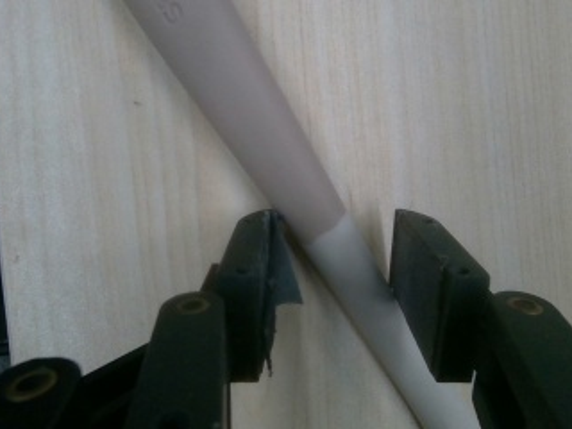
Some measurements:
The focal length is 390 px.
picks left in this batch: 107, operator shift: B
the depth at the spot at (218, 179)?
11.2 cm

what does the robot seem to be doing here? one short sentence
It seems to be lining up to grasp a long two-tone handle lying on a wood-look surface.

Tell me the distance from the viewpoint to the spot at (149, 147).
11.0 cm

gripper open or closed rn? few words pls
Open, fingers apart

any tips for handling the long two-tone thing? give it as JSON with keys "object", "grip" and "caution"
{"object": "long two-tone handle", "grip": "turn the jaws so they close across its narrow width", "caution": "smooth surface may slip, so check the hold before lifting"}

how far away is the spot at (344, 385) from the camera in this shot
11.9 cm

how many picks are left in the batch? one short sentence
There are 107 picks left in this batch.

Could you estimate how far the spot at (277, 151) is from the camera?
10.2 cm

